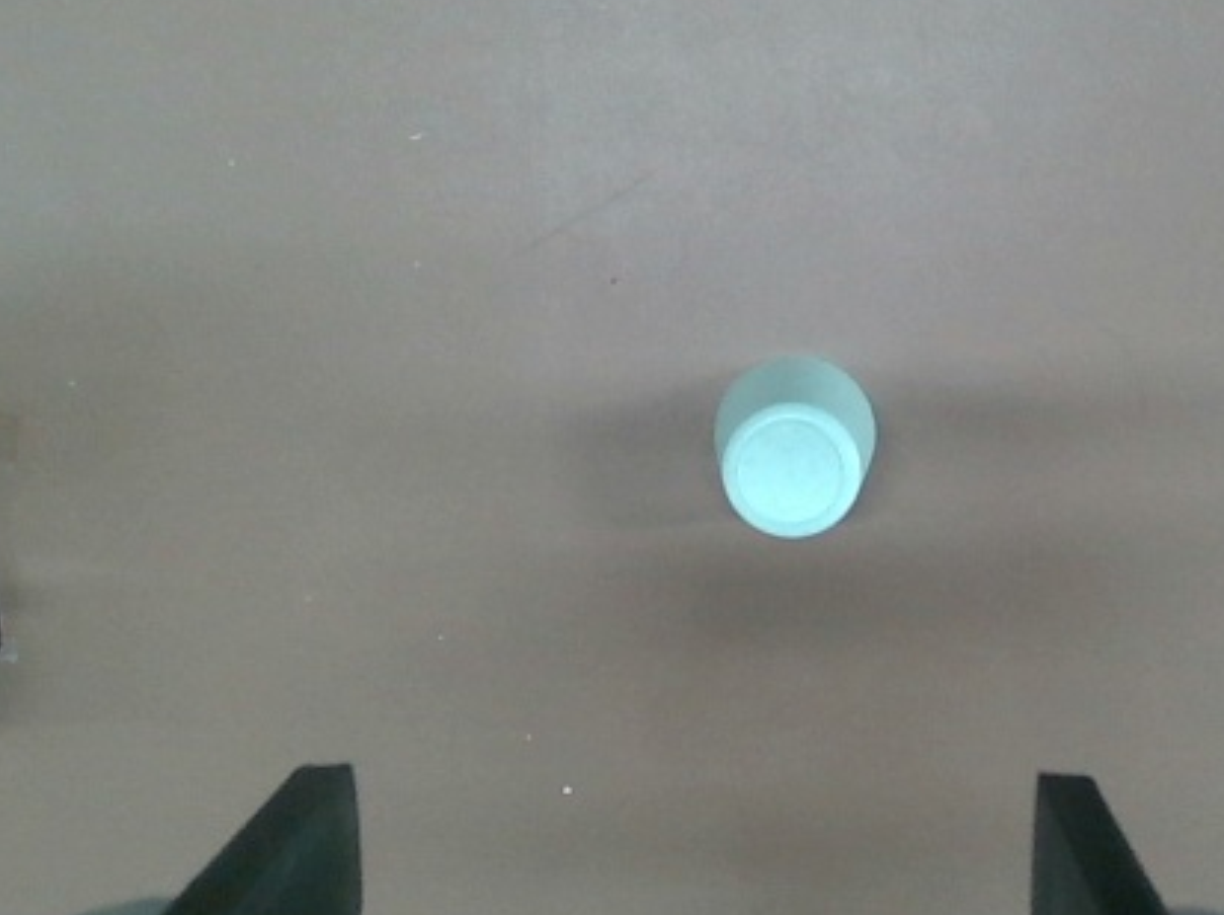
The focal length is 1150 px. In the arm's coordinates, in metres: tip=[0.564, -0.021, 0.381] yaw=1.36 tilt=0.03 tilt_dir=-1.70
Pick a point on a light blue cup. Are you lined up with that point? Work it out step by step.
Light blue cup: pixel (792, 416)
Going straight down, the gripper lands at: (772, 448)
Error right in the image ≈ 0.008 m
Error up in the image ≈ 0.013 m
Image right, in the arm's axes = (cos(yaw), sin(yaw)) = (cos(1.36), sin(1.36)) = (0.209, 0.978)
Image up, in the arm's axes = (-sin(yaw), cos(yaw)) = (-0.978, 0.209)
Move = error right × image right + error up × image up = 0.008 × (0.209, 0.978) + 0.013 × (-0.978, 0.209) = (-0.011, 0.011) m
New position = tip + move = (0.564, -0.021) + (-0.011, 0.011) = (0.553, -0.010) m
Length of the move = √((-0.011)² + 0.011²) = 0.016 m
Lined up (within 0.02 m)? 0.016 < 0.02, so yes
